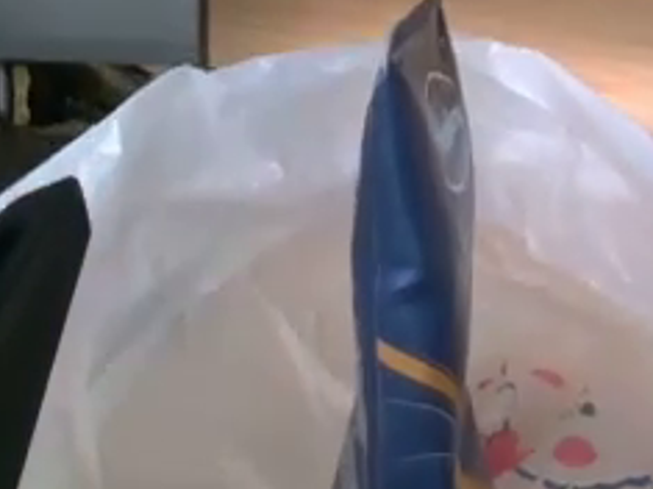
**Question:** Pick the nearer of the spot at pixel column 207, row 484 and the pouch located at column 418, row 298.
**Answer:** pouch located at column 418, row 298

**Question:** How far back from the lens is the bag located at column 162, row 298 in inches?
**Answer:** 11.0

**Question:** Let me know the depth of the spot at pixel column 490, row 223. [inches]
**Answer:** 13.9

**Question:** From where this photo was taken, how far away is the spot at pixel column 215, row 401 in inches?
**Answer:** 12.2

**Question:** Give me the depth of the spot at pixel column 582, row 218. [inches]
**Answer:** 13.4

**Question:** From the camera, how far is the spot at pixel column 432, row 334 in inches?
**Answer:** 9.4

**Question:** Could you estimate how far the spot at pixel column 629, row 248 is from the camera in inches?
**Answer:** 13.3

